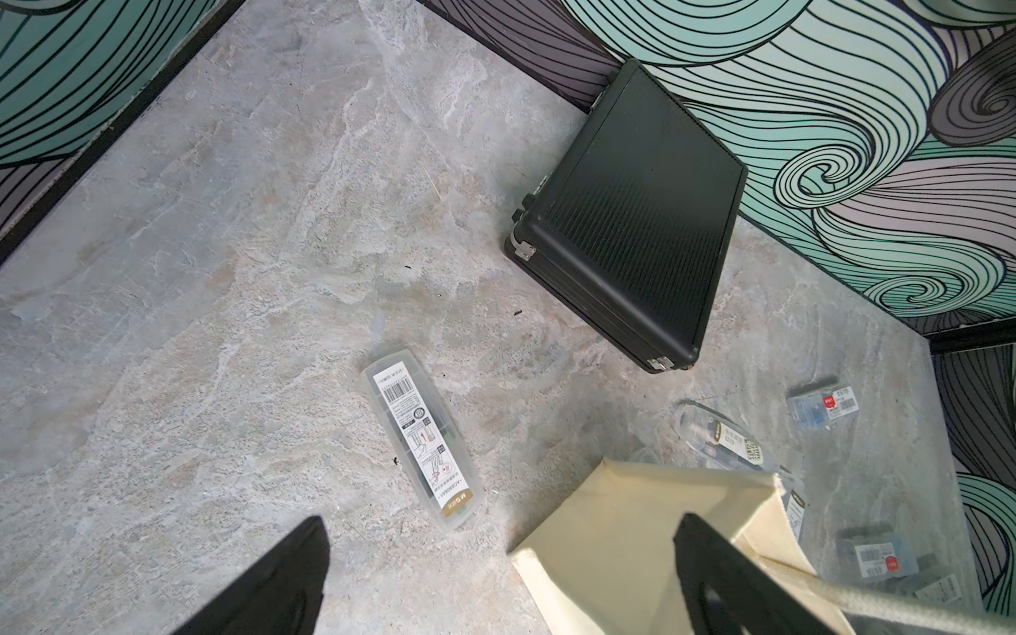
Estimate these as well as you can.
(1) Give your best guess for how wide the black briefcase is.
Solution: about 0.202 m
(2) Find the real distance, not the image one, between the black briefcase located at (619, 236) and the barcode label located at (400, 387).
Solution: about 0.240 m
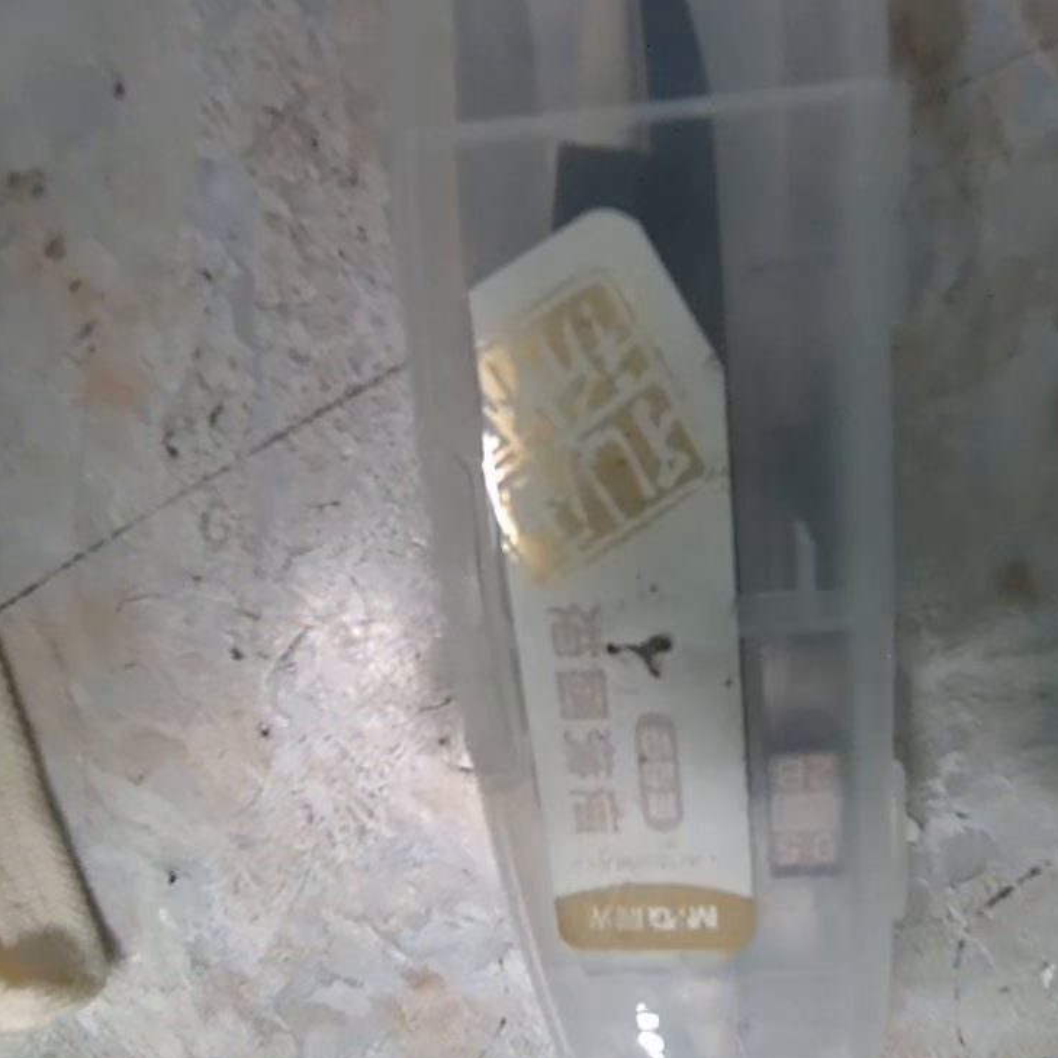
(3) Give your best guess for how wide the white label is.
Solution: about 0.022 m
